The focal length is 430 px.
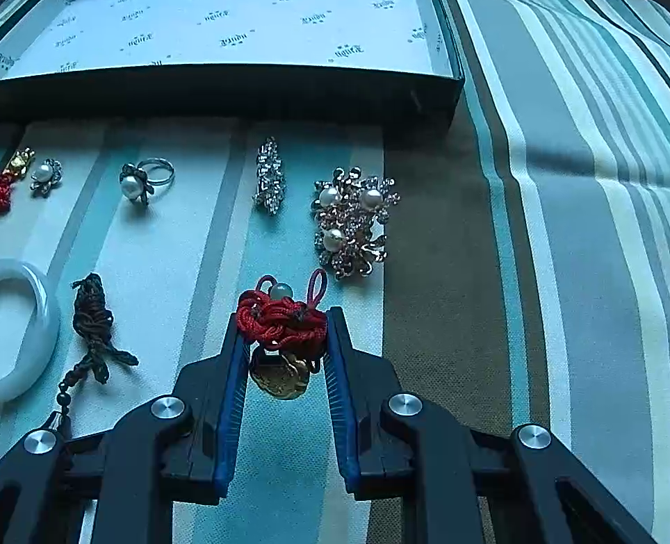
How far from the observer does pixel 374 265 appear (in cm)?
17.3

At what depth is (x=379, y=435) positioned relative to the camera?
80 mm

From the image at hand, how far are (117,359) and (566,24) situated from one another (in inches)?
15.97

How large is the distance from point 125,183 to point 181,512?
140mm

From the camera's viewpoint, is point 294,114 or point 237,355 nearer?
point 237,355

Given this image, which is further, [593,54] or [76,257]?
[593,54]

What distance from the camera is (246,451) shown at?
0.137 metres

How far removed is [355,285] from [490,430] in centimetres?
7.8

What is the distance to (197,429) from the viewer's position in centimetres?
7.8

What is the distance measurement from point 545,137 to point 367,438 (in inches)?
7.97

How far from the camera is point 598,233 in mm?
184

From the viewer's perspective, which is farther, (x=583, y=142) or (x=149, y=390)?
(x=583, y=142)

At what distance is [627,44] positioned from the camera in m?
0.287

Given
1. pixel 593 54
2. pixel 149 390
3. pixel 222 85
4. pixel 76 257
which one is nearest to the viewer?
pixel 149 390

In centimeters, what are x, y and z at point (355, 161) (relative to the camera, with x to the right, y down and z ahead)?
(1.0, -5.2, 19.8)

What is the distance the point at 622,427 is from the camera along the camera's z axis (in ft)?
0.460

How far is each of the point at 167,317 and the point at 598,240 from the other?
0.200m

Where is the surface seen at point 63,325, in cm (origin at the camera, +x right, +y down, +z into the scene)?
(-11.3, 2.6, 15.3)

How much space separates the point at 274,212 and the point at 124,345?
83 millimetres

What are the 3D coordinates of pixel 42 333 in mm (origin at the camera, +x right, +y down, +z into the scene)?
(-117, 29, 142)

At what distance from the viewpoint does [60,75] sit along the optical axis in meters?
0.178

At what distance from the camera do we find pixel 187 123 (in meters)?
0.208

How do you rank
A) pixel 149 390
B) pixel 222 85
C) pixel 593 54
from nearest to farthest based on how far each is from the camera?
pixel 149 390, pixel 222 85, pixel 593 54
